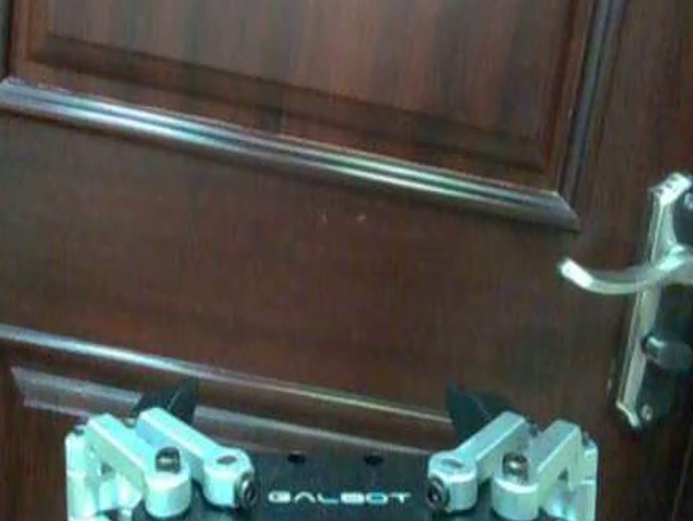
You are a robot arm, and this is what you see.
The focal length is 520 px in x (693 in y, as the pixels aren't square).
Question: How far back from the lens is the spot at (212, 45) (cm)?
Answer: 33.7 centimetres

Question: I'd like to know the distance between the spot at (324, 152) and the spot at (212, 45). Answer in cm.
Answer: 9.3 centimetres

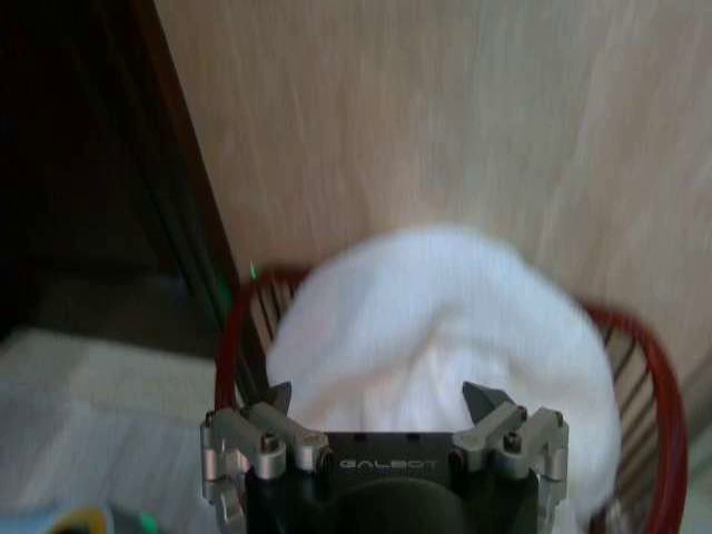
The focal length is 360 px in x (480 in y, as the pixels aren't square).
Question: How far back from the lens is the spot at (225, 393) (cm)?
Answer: 33.2 centimetres

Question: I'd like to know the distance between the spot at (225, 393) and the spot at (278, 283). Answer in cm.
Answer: 10.2 centimetres

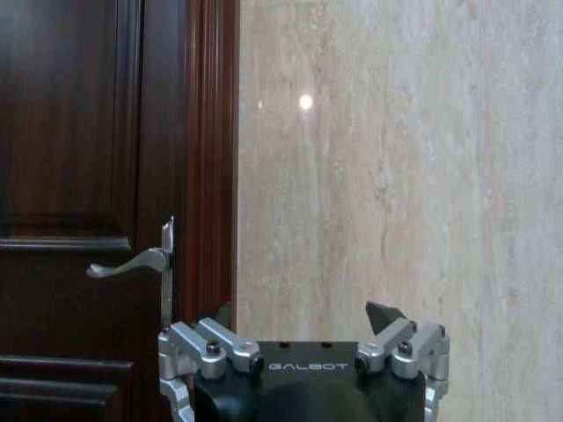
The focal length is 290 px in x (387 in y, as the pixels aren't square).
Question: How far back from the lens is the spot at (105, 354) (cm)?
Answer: 40.4 centimetres

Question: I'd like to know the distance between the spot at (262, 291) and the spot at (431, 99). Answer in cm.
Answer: 21.9 centimetres

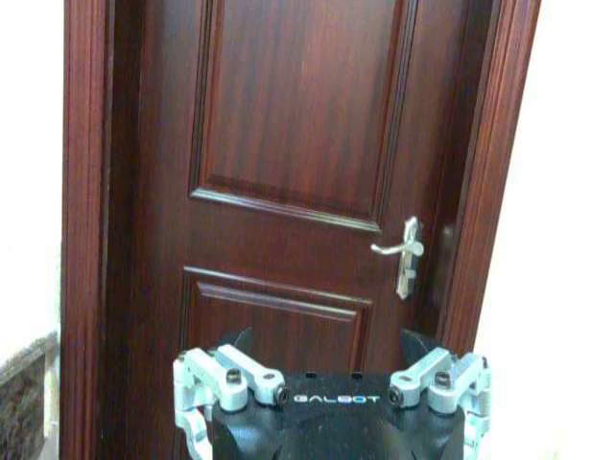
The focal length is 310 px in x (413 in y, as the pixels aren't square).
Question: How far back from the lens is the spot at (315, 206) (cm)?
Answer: 67.6 centimetres

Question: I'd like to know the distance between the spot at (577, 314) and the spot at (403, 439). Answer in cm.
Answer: 73.2 centimetres

